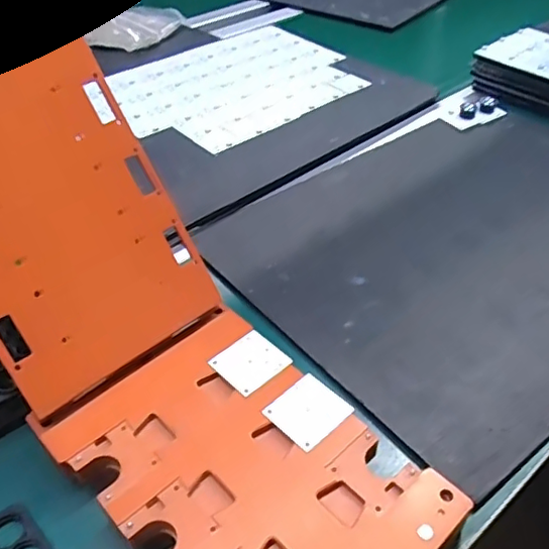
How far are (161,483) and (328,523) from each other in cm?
10.6

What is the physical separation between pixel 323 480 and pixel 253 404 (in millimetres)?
73

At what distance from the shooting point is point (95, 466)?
380 millimetres

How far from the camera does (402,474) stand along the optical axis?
367mm

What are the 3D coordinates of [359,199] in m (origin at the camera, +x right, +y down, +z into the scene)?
(0.093, -0.082, 0.633)

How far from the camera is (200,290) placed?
0.458 m

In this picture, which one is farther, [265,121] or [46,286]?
[265,121]

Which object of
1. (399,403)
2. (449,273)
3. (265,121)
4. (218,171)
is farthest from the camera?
(265,121)

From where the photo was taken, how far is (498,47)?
82.6 centimetres

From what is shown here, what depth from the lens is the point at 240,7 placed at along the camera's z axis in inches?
42.81

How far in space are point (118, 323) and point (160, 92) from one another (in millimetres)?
482

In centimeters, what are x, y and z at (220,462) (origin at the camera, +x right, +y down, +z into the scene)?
(-3.5, 12.2, 37.6)

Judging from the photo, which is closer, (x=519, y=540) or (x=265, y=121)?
(x=265, y=121)

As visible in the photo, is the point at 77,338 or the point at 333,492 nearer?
the point at 333,492

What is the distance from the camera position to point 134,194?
43.4 centimetres

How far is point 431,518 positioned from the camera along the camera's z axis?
1.140 ft

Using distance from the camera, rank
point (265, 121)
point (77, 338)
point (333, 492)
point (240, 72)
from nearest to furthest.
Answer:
point (333, 492) < point (77, 338) < point (265, 121) < point (240, 72)

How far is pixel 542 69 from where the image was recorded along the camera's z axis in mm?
767

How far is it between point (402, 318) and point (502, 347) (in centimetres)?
8.4

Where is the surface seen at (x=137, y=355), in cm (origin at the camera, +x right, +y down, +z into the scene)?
(-10.0, 5.9, 42.5)

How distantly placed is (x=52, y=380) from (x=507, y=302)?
0.383 metres

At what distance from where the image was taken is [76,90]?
418 mm
